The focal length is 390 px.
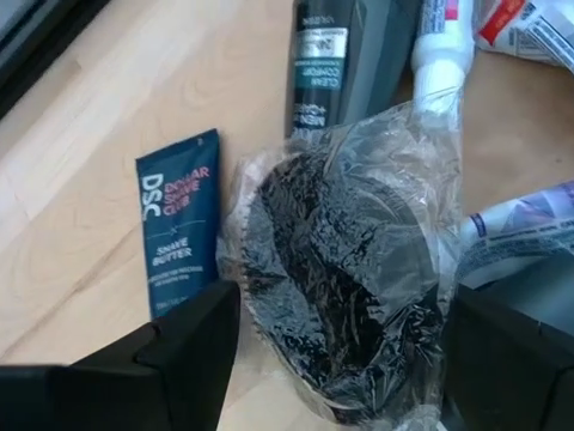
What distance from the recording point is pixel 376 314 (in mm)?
94

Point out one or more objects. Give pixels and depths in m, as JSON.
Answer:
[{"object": "dark grey tube", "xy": [346, 54], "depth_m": 0.126}, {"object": "dark blue sachet", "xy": [178, 222], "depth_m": 0.159}]

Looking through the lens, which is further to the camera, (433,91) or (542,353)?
(433,91)

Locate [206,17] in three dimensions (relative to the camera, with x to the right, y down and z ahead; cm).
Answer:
(-3.9, -9.6, 18.8)

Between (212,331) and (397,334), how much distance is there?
4.5 cm

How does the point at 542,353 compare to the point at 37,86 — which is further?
the point at 37,86

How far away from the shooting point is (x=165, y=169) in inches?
6.85

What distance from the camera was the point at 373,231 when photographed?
0.096 m

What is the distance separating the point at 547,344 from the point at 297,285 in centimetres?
5.7

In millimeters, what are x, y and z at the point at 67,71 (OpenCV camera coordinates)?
(-120, -79, 213)

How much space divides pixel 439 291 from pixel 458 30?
9.0 cm

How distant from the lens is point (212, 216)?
0.157m

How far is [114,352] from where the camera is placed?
63 mm

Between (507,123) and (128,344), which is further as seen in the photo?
(507,123)

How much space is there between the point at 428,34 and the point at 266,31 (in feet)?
0.253

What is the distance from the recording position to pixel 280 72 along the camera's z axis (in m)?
0.172

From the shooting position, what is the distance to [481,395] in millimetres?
77

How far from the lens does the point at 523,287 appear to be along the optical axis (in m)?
0.102
